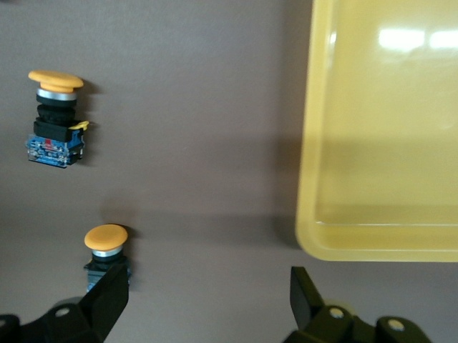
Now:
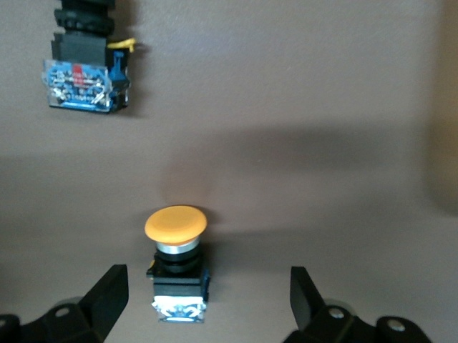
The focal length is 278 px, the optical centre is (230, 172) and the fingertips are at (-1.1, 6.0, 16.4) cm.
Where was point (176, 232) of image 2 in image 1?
[104, 243]
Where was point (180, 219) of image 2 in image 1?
[109, 234]
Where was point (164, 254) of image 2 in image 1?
[96, 256]
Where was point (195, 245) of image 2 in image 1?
[118, 251]
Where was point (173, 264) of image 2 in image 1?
[102, 263]
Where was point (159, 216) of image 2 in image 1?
[94, 232]
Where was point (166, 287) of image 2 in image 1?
[96, 277]
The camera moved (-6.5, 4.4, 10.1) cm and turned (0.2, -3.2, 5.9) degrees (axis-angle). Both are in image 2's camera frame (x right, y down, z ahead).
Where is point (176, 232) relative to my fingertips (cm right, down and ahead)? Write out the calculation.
In image 1: (104, 243)
Lens distortion: small
Corrected for the turn = (104, 243) rotated by (-0.2, 3.2, -5.9) degrees = (130, 254)
Disparity in x = 130 - 176 = -46 px
Pixels from centre = 130 - 230 = -100 px
Depth = (focal length × move right - pixels from centre × move ahead) / disparity = (278 × (-6.5) - (-100) × 10.1) / (-46) = (-1807 - (-1010)) / (-46) = -797 / (-46) = 17.3 cm
Right of the camera = (x - centre x) × depth / focal length = (176 - 230) × 17.3 / 278 = -3.4 cm
Down from the camera = (y - centre y) × depth / focal length = (232 - 172) × 17.3 / 278 = 3.7 cm
Offset = (right, down, depth) - fingertips = (-3.4, 3.7, 17.3) - (-1.1, 6.0, 16.4) = (-2.3, -2.3, 0.9) cm
Between the fingers? no
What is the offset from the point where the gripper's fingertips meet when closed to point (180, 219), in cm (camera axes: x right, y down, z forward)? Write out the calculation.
In image 1: (109, 234)
Lens distortion: small
Corrected for the turn = (109, 234) rotated by (-0.2, 3.2, -5.9) degrees = (134, 245)
Disparity in x = 134 - 180 = -46 px
Pixels from centre = 134 - 230 = -96 px
Depth = (focal length × move right - pixels from centre × move ahead) / disparity = (278 × (-6.5) - (-96) × 10.1) / (-46) = (-1807 - (-969.6)) / (-46) = -837.4 / (-46) = 18.2 cm
Right of the camera = (x - centre x) × depth / focal length = (180 - 230) × 18.2 / 278 = -3.3 cm
Down from the camera = (y - centre y) × depth / focal length = (219 - 172) × 18.2 / 278 = 3.1 cm
Offset = (right, down, depth) - fingertips = (-3.3, 3.1, 18.2) - (-1.1, 6.0, 16.4) = (-2.2, -2.9, 1.8) cm
Between the fingers? no
